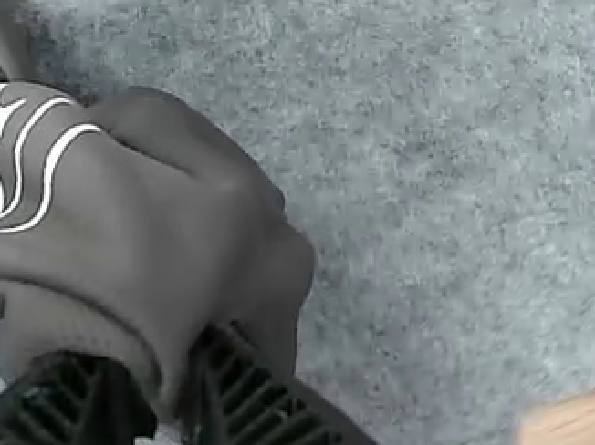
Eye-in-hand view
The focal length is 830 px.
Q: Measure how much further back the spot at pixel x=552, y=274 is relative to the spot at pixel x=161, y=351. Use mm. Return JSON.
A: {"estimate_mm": 197}
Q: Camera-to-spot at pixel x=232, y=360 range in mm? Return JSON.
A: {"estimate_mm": 122}
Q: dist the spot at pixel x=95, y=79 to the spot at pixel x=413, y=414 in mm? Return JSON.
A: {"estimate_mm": 172}
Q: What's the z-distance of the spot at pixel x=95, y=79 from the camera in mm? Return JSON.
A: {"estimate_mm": 308}
